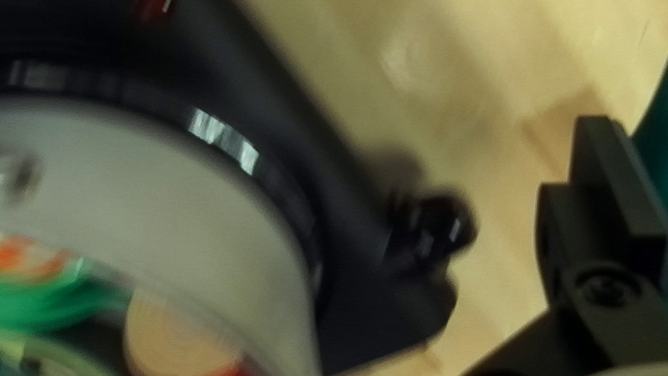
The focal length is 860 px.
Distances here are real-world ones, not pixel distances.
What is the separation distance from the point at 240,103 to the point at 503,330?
20.2 cm

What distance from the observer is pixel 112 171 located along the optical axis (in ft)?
0.775

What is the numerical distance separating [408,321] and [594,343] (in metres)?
0.243

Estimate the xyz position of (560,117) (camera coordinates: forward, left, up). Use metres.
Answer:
(0.346, -0.094, 0.029)

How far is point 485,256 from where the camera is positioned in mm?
396

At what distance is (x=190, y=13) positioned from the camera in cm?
27.3

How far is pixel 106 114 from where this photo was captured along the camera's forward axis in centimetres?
26.4

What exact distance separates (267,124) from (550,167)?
135 mm

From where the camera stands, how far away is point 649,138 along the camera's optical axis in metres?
0.150

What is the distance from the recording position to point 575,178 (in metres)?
0.147

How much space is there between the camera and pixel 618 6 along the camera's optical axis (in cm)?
31.4

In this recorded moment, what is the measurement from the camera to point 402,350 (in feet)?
1.148

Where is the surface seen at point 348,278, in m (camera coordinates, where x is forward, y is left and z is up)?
(0.329, -0.006, -0.035)

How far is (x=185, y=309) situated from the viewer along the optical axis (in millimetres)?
205

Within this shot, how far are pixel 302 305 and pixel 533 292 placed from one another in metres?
0.171

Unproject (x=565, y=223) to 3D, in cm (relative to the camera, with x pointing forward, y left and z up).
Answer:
(13.0, -3.6, -0.5)

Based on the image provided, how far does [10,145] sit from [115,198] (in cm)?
3.4
